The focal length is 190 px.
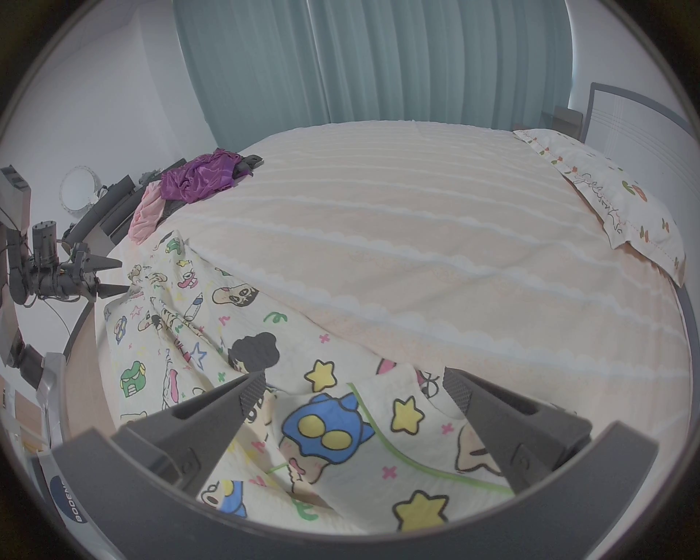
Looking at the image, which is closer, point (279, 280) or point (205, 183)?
point (279, 280)

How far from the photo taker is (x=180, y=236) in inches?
10.88

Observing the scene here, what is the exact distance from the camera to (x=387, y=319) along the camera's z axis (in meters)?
0.147

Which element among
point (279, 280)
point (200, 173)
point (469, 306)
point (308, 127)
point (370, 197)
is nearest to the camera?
point (469, 306)

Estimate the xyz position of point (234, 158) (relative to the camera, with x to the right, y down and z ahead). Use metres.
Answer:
(-0.358, -0.378, 0.469)

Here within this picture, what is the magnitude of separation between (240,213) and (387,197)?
0.863 ft

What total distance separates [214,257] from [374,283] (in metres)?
0.235

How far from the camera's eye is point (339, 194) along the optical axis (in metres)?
0.287

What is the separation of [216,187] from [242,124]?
71.48 inches

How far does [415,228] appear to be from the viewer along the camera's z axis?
0.682ft

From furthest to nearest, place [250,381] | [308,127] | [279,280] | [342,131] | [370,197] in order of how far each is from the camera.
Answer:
[308,127]
[342,131]
[370,197]
[279,280]
[250,381]

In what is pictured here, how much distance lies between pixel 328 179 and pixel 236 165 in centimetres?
37.2

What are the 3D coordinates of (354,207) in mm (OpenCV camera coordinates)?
(7, -101, 254)

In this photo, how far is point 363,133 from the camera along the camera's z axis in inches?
24.48

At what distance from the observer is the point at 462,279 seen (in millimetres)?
156

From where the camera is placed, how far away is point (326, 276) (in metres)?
0.184

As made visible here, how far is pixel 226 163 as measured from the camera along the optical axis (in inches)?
17.09

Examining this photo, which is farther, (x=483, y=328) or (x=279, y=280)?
(x=279, y=280)

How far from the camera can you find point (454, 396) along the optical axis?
0.265 ft

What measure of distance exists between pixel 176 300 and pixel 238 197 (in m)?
0.294

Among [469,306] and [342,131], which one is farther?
[342,131]

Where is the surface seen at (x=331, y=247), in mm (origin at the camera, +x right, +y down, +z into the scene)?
(-20, -37, 209)

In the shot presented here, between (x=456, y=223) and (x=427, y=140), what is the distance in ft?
1.497
